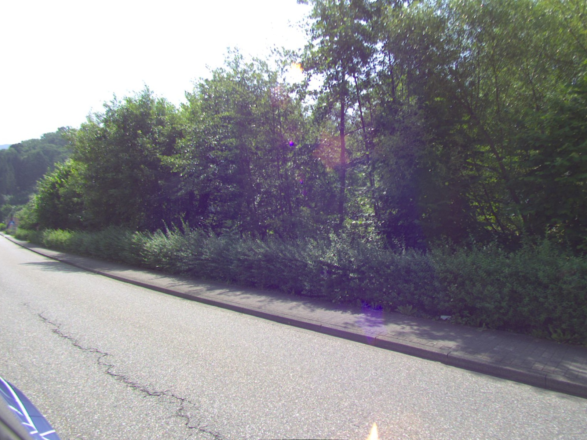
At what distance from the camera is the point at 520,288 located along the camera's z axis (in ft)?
16.5

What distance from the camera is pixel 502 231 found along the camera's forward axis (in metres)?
9.21

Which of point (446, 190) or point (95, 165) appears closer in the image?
point (446, 190)

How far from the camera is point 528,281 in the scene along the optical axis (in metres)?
5.04

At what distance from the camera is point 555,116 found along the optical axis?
5.93 metres

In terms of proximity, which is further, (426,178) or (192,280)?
(192,280)

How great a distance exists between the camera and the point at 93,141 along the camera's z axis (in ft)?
67.7

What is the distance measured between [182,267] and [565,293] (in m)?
10.2

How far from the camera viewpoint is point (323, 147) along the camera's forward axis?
10.1 metres

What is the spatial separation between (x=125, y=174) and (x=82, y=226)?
17.9 m

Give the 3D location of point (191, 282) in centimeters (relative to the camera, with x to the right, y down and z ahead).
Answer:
(-311, 185, 1133)

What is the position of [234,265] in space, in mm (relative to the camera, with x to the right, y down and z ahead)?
(-1500, 1135, 9468)

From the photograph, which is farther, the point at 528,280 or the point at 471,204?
the point at 471,204

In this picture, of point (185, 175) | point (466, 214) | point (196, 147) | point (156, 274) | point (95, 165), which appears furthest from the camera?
point (95, 165)

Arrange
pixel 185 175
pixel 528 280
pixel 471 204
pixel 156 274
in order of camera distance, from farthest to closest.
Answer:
pixel 185 175 > pixel 156 274 > pixel 471 204 > pixel 528 280

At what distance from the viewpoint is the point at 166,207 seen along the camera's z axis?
2044cm

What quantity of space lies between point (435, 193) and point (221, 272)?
5943 mm

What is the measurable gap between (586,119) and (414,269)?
3889 millimetres

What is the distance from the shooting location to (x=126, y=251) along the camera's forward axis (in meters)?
14.8

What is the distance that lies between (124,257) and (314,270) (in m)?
10.3

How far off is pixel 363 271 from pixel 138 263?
34.1 feet

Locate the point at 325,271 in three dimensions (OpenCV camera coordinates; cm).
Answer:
(66, 101, 733)

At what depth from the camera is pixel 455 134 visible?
8.13m
